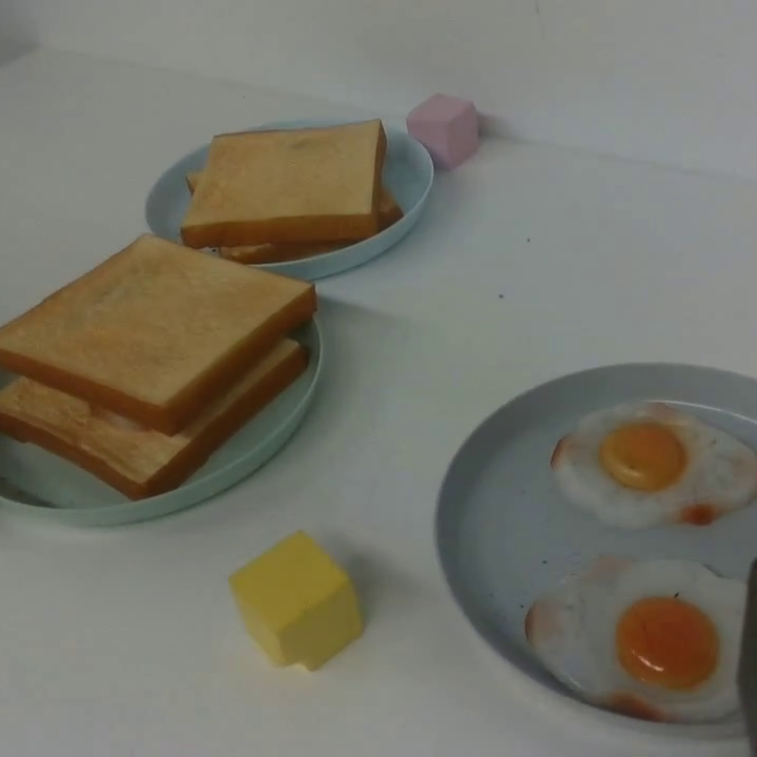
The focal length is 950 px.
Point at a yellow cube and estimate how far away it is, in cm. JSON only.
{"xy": [293, 592], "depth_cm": 35.6}
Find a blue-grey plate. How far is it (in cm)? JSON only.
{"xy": [406, 177], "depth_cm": 62.9}
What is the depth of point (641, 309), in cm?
51.4
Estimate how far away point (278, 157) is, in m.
0.61
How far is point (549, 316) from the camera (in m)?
0.52
